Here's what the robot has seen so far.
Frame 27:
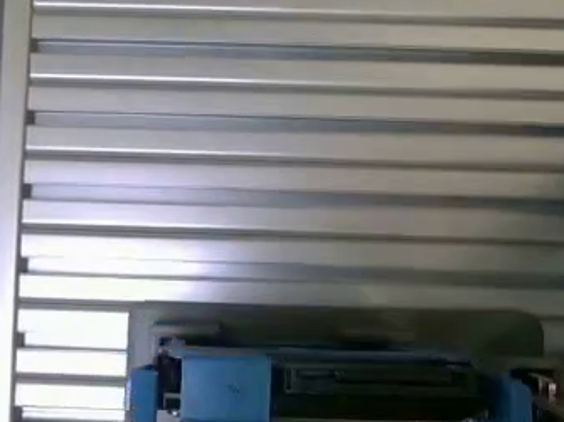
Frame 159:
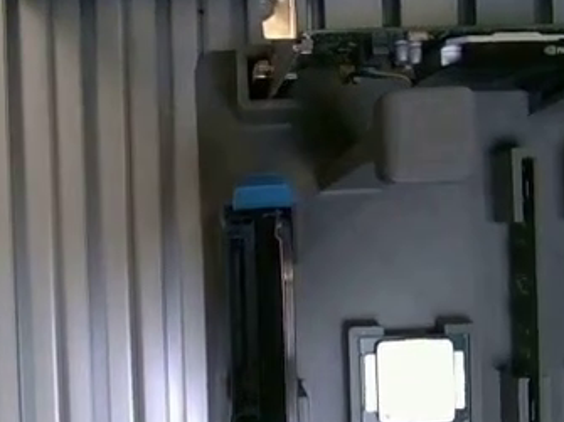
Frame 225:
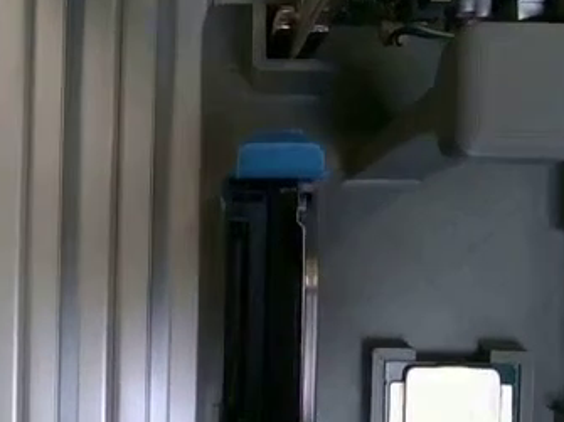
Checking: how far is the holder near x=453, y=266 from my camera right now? Roughly 11.4 in.
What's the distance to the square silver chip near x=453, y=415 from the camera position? Around 10.7 in.
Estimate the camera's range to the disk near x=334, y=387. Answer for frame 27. 7.8 in or so.
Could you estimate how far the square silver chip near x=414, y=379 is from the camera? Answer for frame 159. Roughly 13.2 in.
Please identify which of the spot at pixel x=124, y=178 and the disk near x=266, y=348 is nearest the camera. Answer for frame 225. The disk near x=266, y=348 is in front.
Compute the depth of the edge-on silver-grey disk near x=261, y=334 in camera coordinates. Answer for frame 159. Looks like 7.5 in.
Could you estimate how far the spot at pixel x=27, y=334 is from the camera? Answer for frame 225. It's 10.9 in away.
